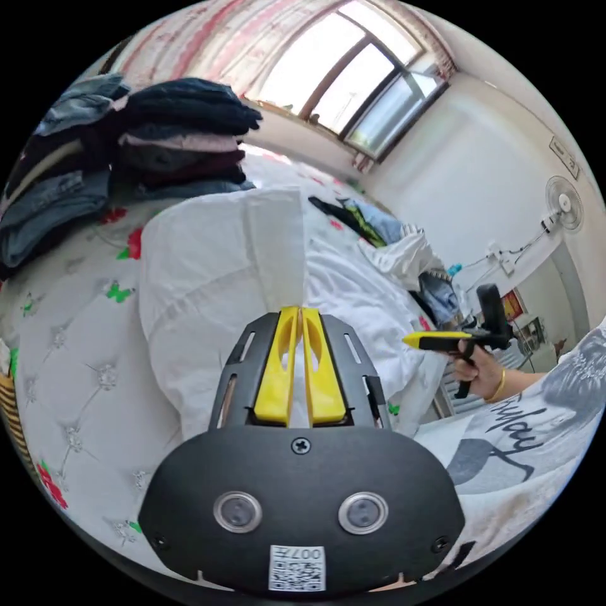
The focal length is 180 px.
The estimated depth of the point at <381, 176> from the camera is 183cm.
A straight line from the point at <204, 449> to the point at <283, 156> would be 206cm long.
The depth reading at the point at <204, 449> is 4cm.
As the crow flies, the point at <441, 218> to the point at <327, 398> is 231cm.
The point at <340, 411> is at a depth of 6cm.
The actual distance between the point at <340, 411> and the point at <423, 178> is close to 248cm.
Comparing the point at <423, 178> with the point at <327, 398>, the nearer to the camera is the point at <327, 398>.
